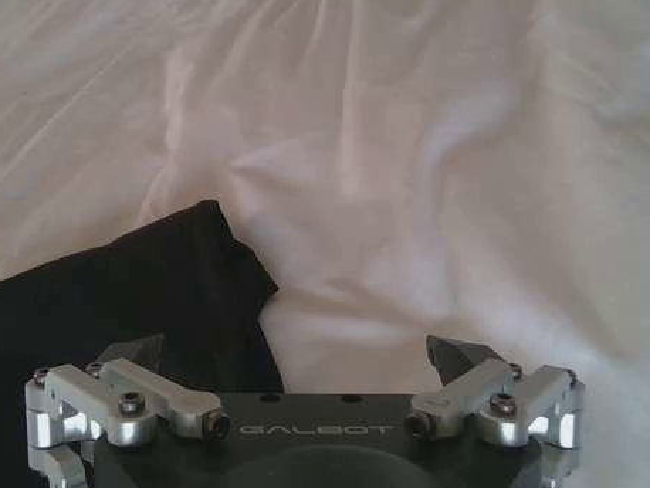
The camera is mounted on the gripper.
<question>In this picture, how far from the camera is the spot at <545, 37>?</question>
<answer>In this image, the depth of the spot at <545, 37> is roughly 0.372 m.</answer>
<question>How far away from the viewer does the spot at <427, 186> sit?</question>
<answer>The spot at <427, 186> is at a depth of 0.321 m.</answer>
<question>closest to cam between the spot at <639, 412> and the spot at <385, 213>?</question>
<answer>Comparing how far the spot at <639, 412> and the spot at <385, 213> are from the camera, the nearer is the spot at <639, 412>.</answer>
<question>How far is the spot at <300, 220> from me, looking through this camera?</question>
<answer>The spot at <300, 220> appears at a camera distance of 0.333 m.</answer>
